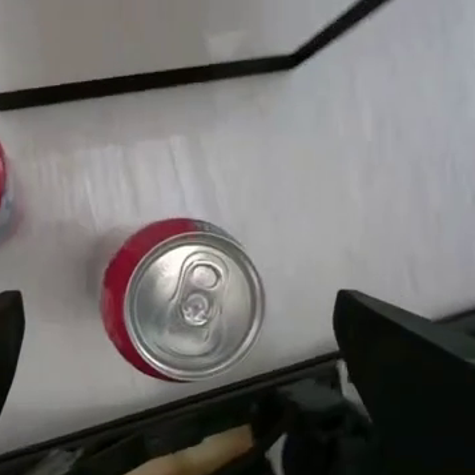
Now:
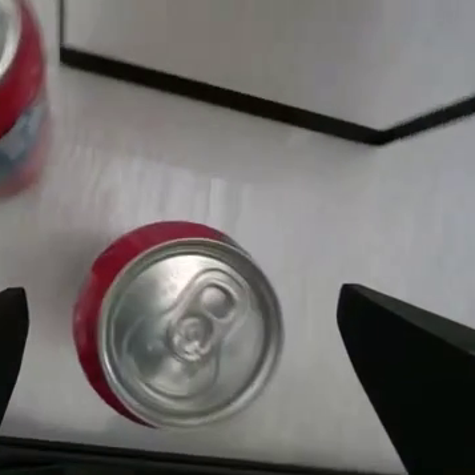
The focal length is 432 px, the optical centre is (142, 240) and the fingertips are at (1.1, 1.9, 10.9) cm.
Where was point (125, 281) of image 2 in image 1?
[137, 287]
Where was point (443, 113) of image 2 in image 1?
[344, 20]
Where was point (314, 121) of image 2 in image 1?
[229, 70]
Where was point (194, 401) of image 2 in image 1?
[220, 353]
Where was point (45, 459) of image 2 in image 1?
[125, 432]
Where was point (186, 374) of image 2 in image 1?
[203, 336]
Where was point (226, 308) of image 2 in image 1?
[214, 277]
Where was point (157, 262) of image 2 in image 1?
[153, 264]
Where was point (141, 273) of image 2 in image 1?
[145, 277]
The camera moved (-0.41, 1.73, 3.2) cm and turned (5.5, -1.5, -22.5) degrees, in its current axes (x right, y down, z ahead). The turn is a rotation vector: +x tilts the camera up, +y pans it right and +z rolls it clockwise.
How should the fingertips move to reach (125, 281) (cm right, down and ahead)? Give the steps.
In image 1: (137, 287)
Lens distortion: small
Corrected for the turn = (137, 287) rotated by (-5.5, 1.5, 22.5) degrees = (122, 325)
Parallax in y = 325 − 281 = 44 px
Pixels from centre = 325 − 240 = 85 px
Depth = (focal length × move down − pixels from centre × move ahead) ÷ parallax = (432 × 1.73 − 85 × 3.2) ÷ 44 = (747.36 − 272) ÷ 44 = 475.36 ÷ 44 = 10.8 cm
Right of the camera = (x − centre x) × depth ÷ focal length = (125 − 142) × 10.8 ÷ 432 = -0.4 cm
Down from the camera = (y − centre y) × depth ÷ focal length = (281 − 240) × 10.8 ÷ 432 = 1.0 cm
Offset = (right, down, depth) − fingertips = (-0.4, 1.0, 10.8) − (1.1, 1.9, 10.9) = (-1.5, -0.9, -0.1) cm
Between the fingers? yes
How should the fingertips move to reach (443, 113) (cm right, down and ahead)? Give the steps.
In image 1: (344, 20)
Lens distortion: small
Corrected for the turn = (344, 20) rotated by (-5.5, 1.5, 22.5) degrees = (411, 159)
Parallax in y = 159 − 113 = 46 px
Pixels from centre = 159 − 240 = -81 px
Depth = (focal length × move down − pixels from centre × move ahead) ÷ parallax = (432 × 1.73 − (-81) × 3.2) ÷ 46 = (747.36 − (-259.2)) ÷ 46 = 1006.56 ÷ 46 = 21.9 cm
Right of the camera ≈ 15.4 cm
Down from the camera ≈ -6.5 cm
Offset = (right, down, depth) − fingertips = (15.4, -6.5, 21.9) − (1.1, 1.9, 10.9) = (14.3, -8.4, 11.0) cm
Between the fingers? no
